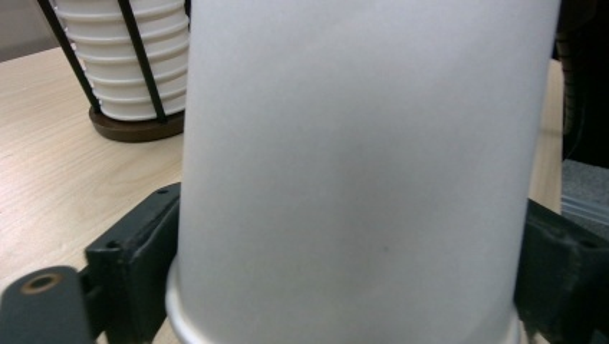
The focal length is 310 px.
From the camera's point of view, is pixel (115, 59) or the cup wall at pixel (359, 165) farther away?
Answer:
Pixel (115, 59) is deeper.
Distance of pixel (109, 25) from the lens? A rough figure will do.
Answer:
Approximately 20 cm.
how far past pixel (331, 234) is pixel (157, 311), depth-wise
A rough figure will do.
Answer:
Approximately 2 cm.
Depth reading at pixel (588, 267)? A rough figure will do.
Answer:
Roughly 6 cm from the viewpoint.
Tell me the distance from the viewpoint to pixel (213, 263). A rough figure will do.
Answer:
It's about 6 cm away.
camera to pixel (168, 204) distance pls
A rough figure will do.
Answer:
That's 8 cm.
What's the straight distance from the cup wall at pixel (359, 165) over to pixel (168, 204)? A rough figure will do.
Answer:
Roughly 5 cm.
